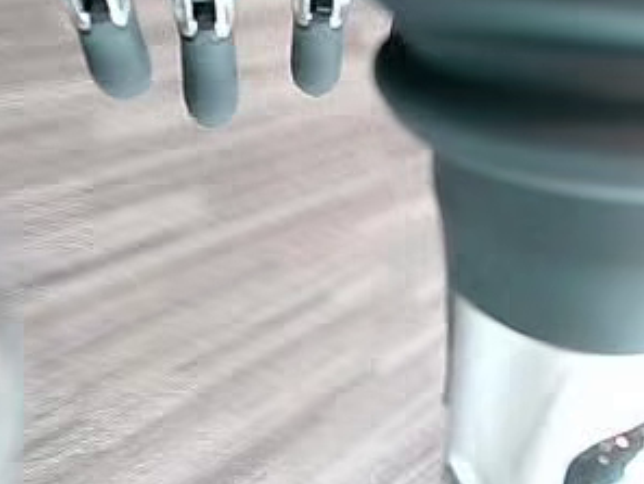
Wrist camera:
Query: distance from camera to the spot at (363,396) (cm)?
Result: 84.5 cm.
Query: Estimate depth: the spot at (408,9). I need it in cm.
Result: 9.4 cm.
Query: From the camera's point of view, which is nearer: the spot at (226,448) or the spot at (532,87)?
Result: The spot at (532,87).
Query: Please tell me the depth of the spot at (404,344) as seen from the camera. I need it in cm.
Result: 89.6 cm.
